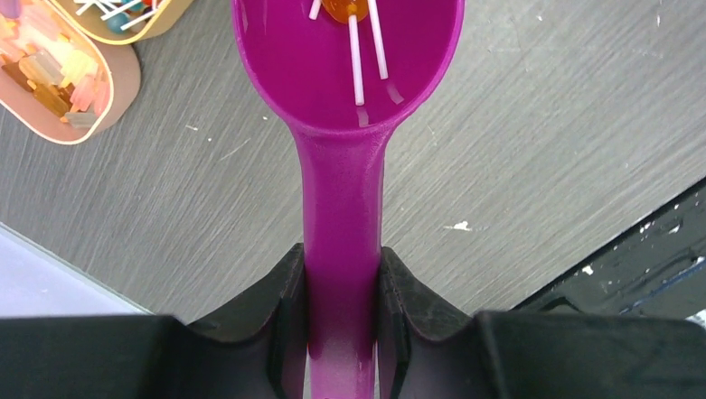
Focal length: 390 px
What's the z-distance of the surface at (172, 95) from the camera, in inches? 12.5 inches.
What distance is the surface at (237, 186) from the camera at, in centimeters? 35.2 centimeters.
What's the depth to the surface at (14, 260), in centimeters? 47.3 centimeters.
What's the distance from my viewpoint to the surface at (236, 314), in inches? 3.1 inches.
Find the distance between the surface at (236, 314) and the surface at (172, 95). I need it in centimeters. 29.2 centimeters.
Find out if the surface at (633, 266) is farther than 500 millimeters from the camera No.
